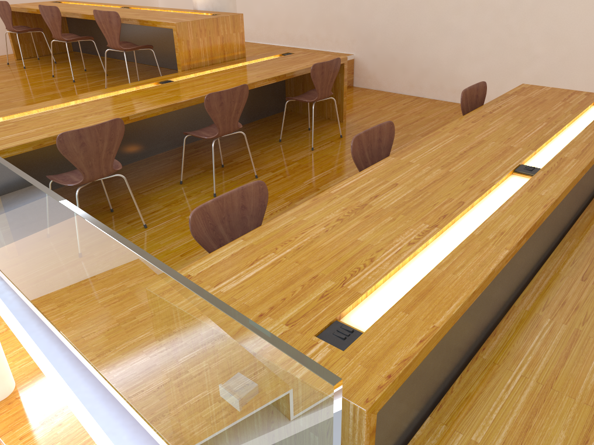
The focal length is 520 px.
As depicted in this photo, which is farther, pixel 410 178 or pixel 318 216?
pixel 410 178

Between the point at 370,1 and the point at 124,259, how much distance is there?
5145mm

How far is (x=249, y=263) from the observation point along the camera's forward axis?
5.38 ft

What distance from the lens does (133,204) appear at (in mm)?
3456

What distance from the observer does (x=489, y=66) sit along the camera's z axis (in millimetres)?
5171

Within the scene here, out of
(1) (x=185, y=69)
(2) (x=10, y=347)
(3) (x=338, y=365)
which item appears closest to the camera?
(3) (x=338, y=365)

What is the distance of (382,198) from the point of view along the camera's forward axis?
2.04 m

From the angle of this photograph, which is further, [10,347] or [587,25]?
[10,347]

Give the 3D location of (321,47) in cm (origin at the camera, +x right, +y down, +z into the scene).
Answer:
(31, -215, 638)

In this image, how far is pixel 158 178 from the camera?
3.83 metres

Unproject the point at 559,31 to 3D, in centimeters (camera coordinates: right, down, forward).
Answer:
(236, -172, 466)

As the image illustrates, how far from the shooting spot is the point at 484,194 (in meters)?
2.07

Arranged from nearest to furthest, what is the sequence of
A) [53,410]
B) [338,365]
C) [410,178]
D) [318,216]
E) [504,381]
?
1. [338,365]
2. [504,381]
3. [318,216]
4. [410,178]
5. [53,410]

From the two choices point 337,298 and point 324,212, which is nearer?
point 337,298

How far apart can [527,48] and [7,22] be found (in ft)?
17.8

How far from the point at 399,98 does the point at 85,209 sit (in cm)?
366

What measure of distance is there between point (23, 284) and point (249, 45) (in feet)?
16.9

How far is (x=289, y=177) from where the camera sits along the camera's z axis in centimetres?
380

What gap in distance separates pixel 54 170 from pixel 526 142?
3050mm

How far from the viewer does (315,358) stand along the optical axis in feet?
4.10

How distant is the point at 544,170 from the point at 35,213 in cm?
208

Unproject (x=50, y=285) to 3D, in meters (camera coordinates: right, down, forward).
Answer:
(-1.01, 0.26, 2.13)

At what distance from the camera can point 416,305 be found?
1429mm
